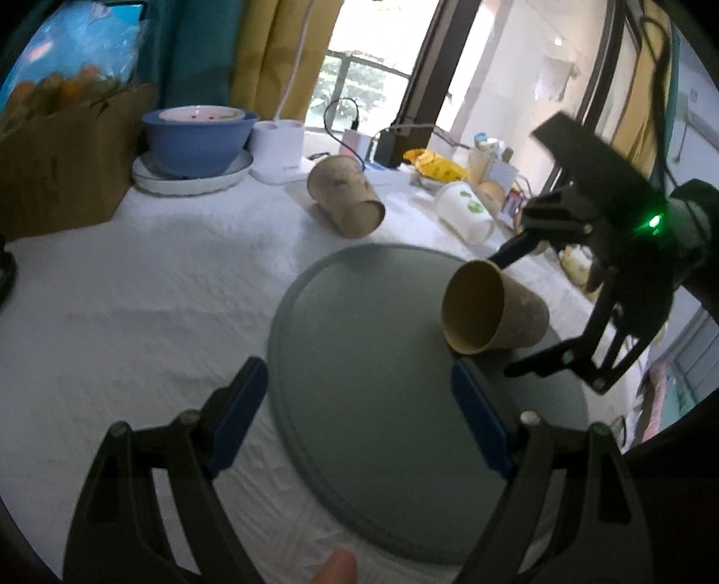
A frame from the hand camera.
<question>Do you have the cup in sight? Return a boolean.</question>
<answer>True</answer>
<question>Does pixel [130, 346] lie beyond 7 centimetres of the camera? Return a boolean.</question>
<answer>True</answer>
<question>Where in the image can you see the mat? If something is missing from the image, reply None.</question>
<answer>[359, 360]</answer>
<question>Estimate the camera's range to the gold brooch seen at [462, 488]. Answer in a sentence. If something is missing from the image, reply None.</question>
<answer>None</answer>
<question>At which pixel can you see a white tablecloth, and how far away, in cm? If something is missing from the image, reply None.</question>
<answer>[135, 293], 15.7 centimetres</answer>
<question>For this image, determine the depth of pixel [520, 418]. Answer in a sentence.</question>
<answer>I'd estimate 6.8 centimetres.</answer>
